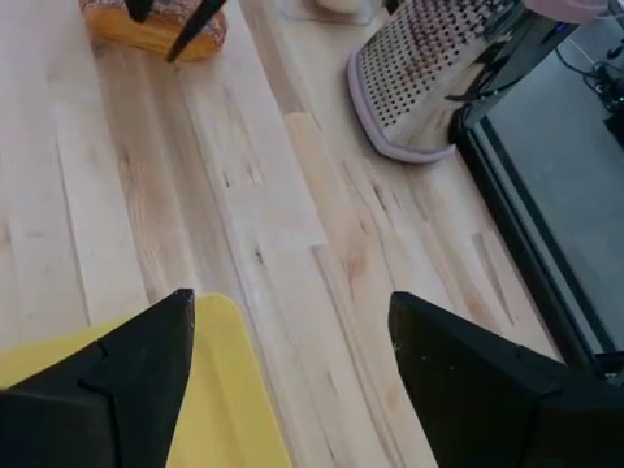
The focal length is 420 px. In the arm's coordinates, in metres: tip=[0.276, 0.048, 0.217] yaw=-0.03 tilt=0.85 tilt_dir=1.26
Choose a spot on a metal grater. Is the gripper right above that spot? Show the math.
Metal grater: pixel (428, 44)
Where the gripper would land: (172, 391)
Offset right in the image ~ 0.194 m
Offset up in the image ~ 0.300 m
Image right, in the arm's axes = (cos(yaw), sin(yaw)) = (cos(-0.03), sin(-0.03)) = (1.000, -0.030)
Image up, in the arm's axes = (-sin(yaw), cos(yaw)) = (0.030, 1.000)
Move = offset right * image right + offset up * image up = 0.194 * (1.000, -0.030) + 0.300 * (0.030, 1.000) = (0.203, 0.294) m
New position = tip + move = (0.276, 0.048) + (0.203, 0.294) = (0.479, 0.342) m
Length of the move = sqrt(0.203**2 + 0.294**2) = 0.357 m
Lined up (within 0.02 m)? 0.357 >= 0.02, so no
